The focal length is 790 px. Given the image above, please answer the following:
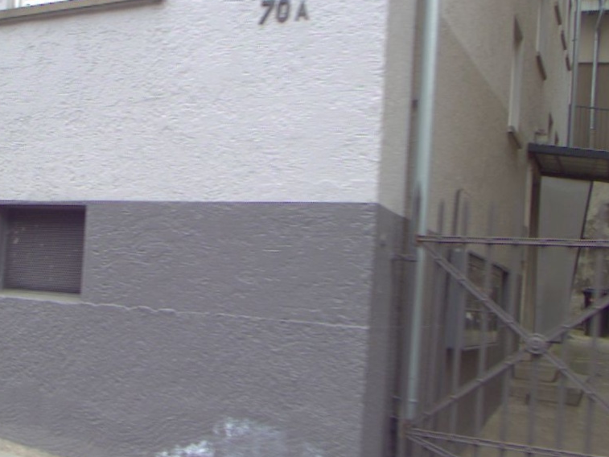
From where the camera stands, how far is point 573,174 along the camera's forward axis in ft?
38.9

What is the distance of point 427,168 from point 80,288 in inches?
87.2

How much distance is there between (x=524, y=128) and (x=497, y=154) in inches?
81.5

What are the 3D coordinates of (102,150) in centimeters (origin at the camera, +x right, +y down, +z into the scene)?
(-125, -47, 480)

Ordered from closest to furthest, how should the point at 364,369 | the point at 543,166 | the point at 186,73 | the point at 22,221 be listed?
the point at 364,369, the point at 186,73, the point at 22,221, the point at 543,166

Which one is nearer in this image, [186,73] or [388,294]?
[388,294]

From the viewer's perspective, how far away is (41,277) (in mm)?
5057

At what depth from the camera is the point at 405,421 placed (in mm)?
4438

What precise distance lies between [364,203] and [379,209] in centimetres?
9

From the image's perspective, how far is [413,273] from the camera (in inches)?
183

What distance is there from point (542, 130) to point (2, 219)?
28.1 ft

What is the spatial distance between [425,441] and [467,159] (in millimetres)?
2714

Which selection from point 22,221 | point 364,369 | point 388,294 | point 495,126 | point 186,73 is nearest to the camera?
point 364,369

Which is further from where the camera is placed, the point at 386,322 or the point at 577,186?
the point at 577,186

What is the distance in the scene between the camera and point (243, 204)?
175 inches

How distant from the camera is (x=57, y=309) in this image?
15.9 ft

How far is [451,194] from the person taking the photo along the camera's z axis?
233 inches

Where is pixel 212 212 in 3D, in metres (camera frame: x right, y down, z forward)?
(-0.53, -0.09, 4.50)

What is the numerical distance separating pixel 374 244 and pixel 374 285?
0.65 ft

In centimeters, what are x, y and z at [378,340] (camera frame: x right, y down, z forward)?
(37, 57, 425)

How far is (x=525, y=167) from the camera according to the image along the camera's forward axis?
10.1 meters

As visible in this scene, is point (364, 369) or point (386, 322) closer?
point (364, 369)

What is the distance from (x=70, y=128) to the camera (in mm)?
4910
